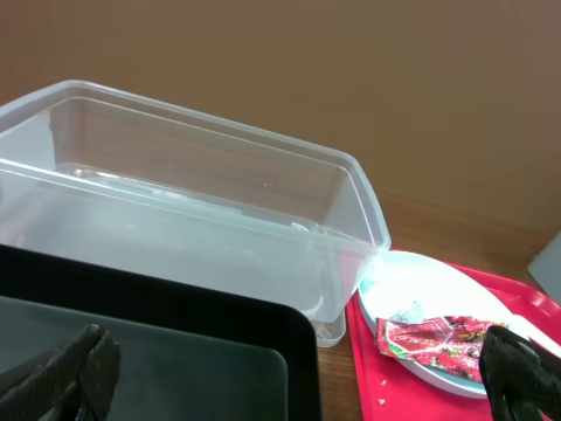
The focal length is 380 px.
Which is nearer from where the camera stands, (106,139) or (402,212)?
(106,139)

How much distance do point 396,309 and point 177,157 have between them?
0.28 metres

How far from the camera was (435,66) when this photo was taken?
0.54m

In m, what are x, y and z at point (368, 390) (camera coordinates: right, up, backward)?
(0.069, -0.141, -0.293)

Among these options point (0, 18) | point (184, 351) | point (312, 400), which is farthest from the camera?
point (0, 18)

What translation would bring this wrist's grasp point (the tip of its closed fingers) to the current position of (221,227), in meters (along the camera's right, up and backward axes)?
(-0.045, 0.022, -0.175)

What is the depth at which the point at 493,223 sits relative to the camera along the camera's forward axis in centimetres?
67.3

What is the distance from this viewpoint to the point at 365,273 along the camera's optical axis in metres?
0.30

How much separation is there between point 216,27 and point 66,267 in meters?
0.38

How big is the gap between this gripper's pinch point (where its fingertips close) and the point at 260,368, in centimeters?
20.8

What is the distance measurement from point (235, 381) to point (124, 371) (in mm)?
75

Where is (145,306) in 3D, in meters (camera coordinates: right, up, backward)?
(-0.100, -0.072, -0.286)

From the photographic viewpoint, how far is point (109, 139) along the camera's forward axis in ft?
1.37

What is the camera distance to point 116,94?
39.6 centimetres

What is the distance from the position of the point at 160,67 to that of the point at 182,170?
7.91 inches

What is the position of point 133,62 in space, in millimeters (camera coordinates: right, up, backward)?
(-206, 208, -543)

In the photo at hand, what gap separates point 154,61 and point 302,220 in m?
0.31

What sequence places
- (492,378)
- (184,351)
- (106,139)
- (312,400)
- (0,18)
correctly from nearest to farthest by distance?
(492,378) → (312,400) → (184,351) → (106,139) → (0,18)

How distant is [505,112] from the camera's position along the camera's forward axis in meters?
0.58

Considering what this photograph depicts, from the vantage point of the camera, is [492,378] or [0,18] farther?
[0,18]

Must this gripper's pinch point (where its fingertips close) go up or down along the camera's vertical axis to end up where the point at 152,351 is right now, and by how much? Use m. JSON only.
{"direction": "down", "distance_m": 0.066}

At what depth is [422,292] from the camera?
402 mm

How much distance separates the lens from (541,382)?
68mm

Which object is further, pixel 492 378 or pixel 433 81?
pixel 433 81

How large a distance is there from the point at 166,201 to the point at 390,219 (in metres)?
0.39

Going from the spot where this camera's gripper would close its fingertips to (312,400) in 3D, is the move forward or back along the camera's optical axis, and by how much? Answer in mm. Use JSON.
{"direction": "forward", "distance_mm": 150}

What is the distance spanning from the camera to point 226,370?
276 mm
